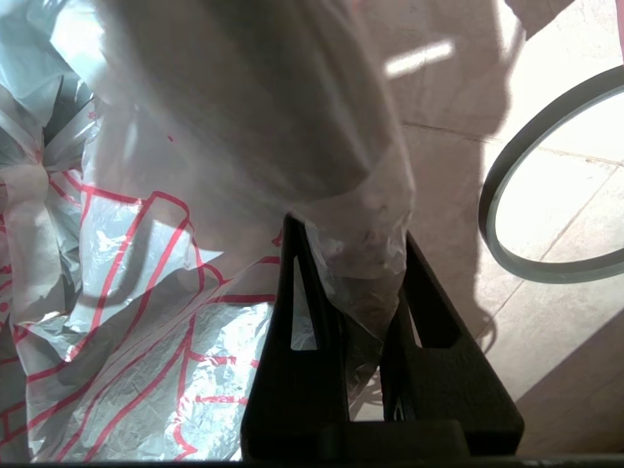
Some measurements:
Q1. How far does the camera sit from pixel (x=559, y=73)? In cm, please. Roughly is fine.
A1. 32 centimetres.

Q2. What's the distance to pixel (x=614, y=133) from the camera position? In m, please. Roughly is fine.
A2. 0.36 metres.

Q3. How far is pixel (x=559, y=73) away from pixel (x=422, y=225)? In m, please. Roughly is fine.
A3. 0.18 metres.

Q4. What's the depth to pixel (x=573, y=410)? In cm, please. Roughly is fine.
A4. 78 centimetres.

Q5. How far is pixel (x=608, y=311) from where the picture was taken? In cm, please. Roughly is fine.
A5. 56 centimetres.

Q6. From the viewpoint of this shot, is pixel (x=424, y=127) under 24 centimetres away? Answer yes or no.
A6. No.

